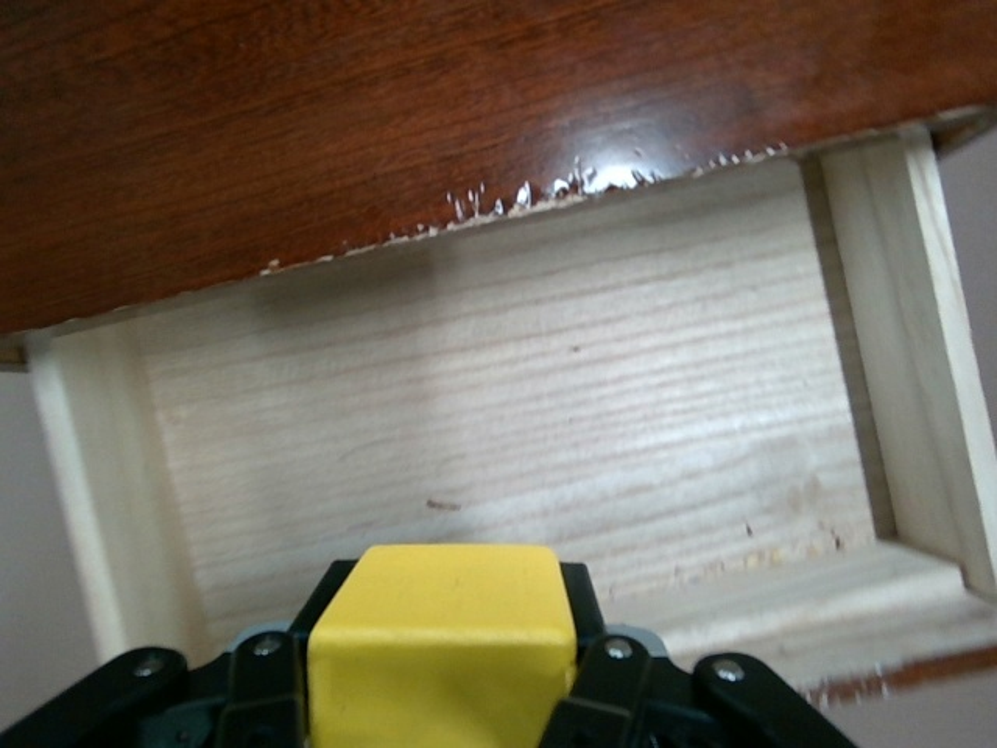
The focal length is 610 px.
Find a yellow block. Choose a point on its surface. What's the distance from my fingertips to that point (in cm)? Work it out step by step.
Where the fingertips would meet: at (462, 596), depth ≈ 16.4 cm
Yellow block: at (441, 647), depth ≈ 11.0 cm
Forward = object depth - fingertip depth = 11.0 - 16.4 = -5.4 cm
Right of the fingertips ≈ 0.0 cm
Down from the fingertips ≈ -1.0 cm
Distance = √(forward² + right² + down²) = √((-5.4)² + 0.0² + (-1.0)²) = 5.5 cm
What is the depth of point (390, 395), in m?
0.26
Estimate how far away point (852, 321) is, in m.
0.26
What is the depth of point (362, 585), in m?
0.13
